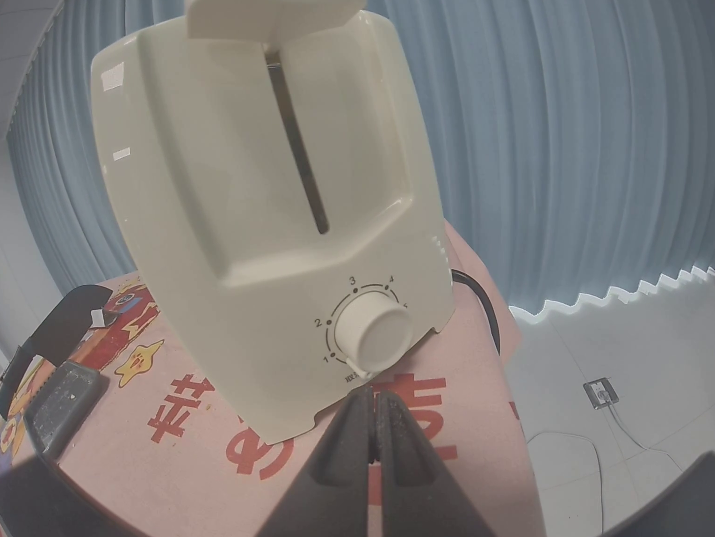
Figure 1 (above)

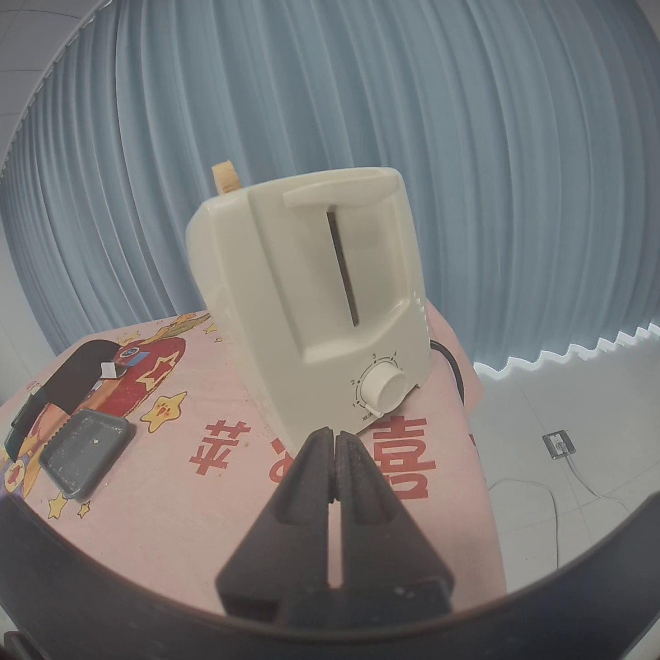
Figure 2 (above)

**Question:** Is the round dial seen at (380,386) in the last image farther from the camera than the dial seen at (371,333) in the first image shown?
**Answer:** yes

